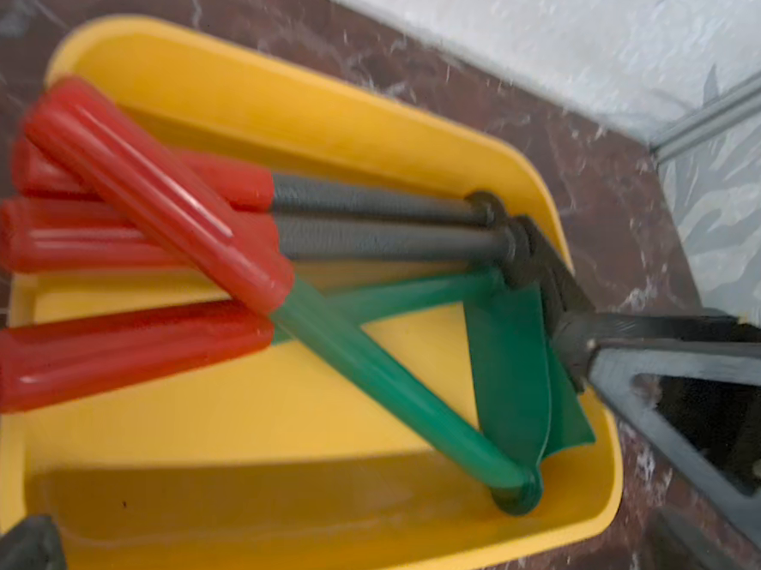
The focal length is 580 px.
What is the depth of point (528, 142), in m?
0.60
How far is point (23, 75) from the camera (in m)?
0.32
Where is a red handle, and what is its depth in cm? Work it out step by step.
Position in the image: (154, 198)
Opposite edges: (42, 97), (289, 292)
Size in pixels = sqrt((289 - 42)^2 + (292 - 97)^2) = 315 px
True size ≈ 11.3 cm
Depth = focal length * true size / size in pixels = 580 * 11.3 / 315 = 20.8 cm
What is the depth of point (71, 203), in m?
0.21
